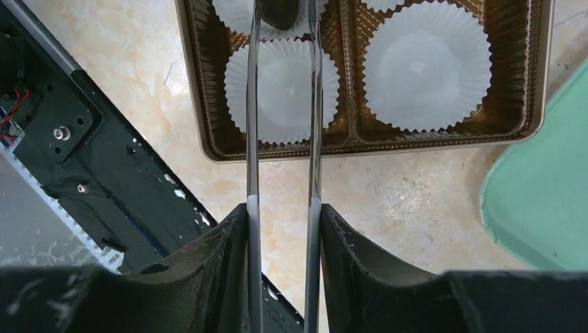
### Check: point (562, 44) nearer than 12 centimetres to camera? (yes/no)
No.

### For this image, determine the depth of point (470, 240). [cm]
Roughly 23.3 centimetres from the viewpoint.

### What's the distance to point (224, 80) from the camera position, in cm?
About 21.6 centimetres from the camera.

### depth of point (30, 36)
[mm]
Roughly 265 millimetres.

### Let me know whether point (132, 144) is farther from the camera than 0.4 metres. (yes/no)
No.

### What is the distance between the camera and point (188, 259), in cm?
Roughly 8.0 centimetres from the viewpoint.

